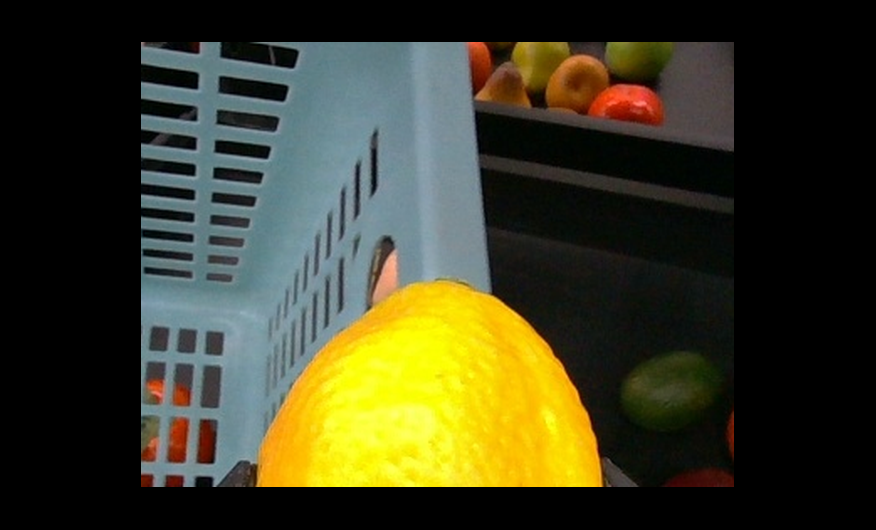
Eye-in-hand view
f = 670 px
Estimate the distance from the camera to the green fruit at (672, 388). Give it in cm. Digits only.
50
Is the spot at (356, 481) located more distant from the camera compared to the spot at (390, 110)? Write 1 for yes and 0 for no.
0
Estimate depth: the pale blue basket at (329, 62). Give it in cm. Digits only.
22
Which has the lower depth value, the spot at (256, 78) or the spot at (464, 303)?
spot at (464, 303)
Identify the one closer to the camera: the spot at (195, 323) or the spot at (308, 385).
spot at (308, 385)
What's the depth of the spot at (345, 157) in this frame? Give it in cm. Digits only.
24
